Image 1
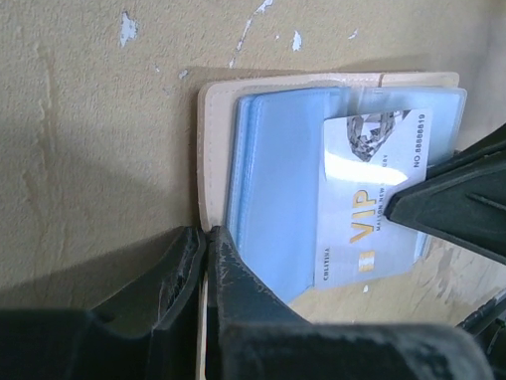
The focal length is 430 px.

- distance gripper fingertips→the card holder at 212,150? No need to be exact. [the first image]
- ~30 millimetres.
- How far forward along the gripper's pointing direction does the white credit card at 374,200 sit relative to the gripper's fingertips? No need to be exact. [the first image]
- ~38 millimetres.
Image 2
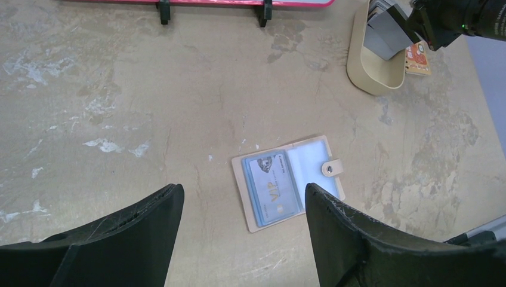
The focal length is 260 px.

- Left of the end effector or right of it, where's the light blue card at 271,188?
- Right.
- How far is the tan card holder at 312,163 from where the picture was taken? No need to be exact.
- ~379 millimetres.
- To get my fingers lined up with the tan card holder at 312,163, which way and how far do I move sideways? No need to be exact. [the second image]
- Right: 90 millimetres.
